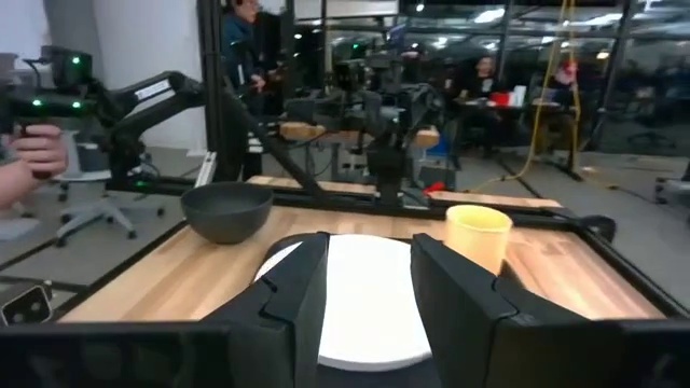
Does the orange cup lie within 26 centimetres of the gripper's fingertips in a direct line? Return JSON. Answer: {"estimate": false}
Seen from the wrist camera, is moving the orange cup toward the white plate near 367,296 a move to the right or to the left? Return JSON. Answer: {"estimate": "left"}
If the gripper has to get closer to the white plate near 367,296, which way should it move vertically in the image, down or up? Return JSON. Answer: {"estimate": "down"}
